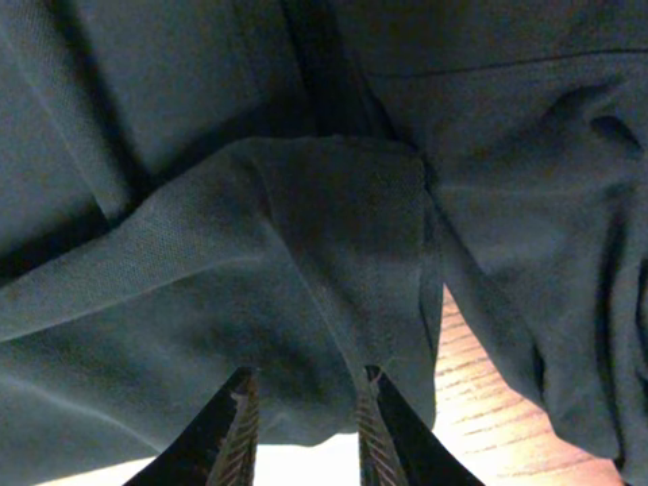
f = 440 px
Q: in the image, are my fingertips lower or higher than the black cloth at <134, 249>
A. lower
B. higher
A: A.
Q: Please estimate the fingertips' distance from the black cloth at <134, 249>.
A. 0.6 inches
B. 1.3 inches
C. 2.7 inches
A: C.
